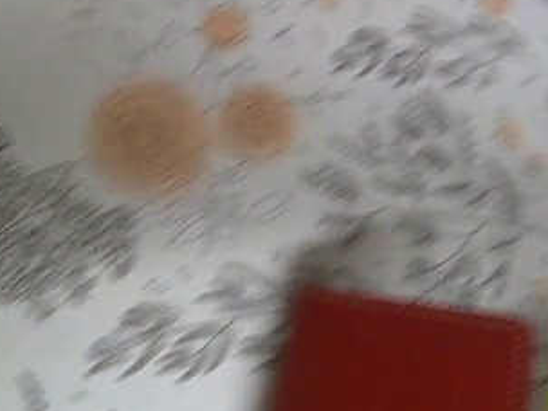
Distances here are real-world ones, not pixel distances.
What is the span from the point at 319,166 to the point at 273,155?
0.02 meters

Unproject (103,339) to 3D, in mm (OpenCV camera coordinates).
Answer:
(-53, 41, 219)

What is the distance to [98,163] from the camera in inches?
8.95

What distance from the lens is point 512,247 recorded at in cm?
29.6

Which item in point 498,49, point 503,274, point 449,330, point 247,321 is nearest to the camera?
point 449,330

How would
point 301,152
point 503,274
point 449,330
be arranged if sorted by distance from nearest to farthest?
point 449,330
point 301,152
point 503,274

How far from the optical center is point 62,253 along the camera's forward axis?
218 millimetres

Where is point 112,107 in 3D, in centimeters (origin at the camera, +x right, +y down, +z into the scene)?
(-5.4, -3.3, 23.3)

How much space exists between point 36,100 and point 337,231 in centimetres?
11.6

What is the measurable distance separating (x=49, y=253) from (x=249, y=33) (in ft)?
0.36

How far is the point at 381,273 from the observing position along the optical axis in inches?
10.50

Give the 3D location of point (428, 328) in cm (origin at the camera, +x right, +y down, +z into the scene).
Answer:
(4.5, 3.6, 21.3)

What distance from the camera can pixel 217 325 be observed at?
0.772ft

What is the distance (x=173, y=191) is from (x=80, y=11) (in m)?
0.07

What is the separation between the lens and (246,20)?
0.857 feet

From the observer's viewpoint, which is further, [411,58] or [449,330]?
[411,58]

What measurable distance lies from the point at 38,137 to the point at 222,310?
82mm

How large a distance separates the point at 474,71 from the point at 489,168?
4.4 cm

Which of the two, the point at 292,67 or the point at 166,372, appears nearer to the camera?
the point at 166,372

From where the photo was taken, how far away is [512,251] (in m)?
0.30

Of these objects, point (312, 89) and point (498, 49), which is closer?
point (312, 89)

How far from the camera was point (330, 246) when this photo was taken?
259 mm

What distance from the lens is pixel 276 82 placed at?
0.859 ft
